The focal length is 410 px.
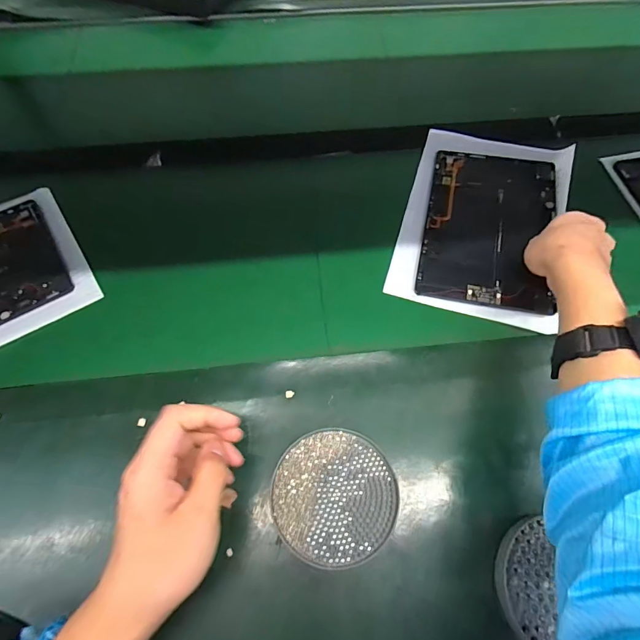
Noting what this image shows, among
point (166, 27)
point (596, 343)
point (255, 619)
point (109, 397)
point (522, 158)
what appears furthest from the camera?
point (166, 27)

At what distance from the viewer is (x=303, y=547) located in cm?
35.7

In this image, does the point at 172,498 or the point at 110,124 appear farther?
the point at 110,124

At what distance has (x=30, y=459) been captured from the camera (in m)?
0.406

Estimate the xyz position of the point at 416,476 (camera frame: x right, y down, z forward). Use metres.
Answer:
(0.093, 0.150, 0.396)

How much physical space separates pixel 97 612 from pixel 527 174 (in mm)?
631

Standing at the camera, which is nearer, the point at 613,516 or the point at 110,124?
the point at 613,516

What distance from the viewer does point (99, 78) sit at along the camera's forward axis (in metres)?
0.747

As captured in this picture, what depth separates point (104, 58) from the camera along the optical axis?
27.36 inches

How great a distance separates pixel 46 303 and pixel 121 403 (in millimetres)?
163

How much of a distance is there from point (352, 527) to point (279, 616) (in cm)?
9.4

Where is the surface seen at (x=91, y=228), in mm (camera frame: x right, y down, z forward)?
(-427, -170, 768)

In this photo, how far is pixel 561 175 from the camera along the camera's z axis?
0.537 m

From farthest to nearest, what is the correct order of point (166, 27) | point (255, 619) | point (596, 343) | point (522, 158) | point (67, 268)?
point (166, 27)
point (522, 158)
point (67, 268)
point (255, 619)
point (596, 343)

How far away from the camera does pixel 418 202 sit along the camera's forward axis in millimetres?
540

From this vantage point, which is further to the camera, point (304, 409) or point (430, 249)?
point (430, 249)

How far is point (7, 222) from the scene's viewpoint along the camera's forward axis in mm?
500

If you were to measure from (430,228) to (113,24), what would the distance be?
62.0cm

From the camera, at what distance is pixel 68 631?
257mm

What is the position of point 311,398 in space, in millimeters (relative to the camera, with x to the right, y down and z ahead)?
(-8, 80, 419)

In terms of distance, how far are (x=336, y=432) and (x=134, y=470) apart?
0.188m

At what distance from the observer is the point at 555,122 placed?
2.007 ft

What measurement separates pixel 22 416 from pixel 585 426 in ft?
1.609
